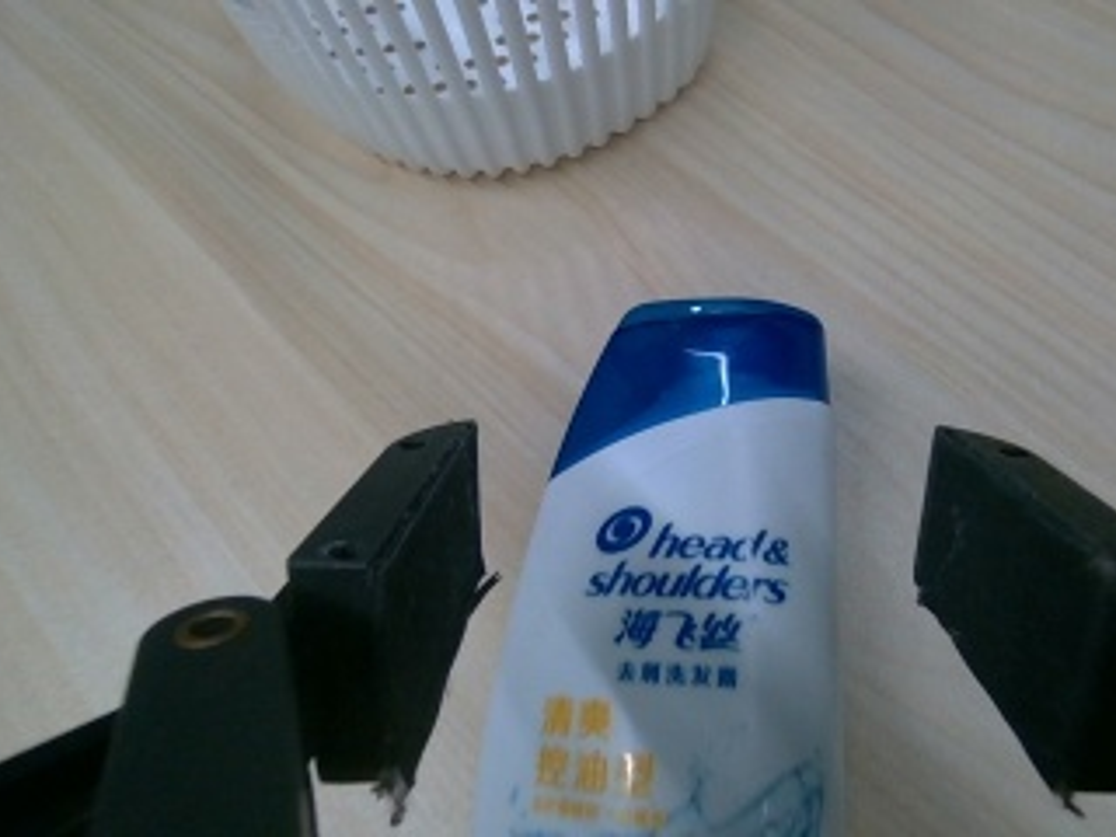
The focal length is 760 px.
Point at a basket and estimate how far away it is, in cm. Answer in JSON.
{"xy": [472, 85], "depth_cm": 17.1}
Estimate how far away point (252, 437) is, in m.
0.18
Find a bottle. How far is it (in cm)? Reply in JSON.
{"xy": [660, 734], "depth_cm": 11.4}
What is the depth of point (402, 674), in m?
0.07
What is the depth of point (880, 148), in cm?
19.6
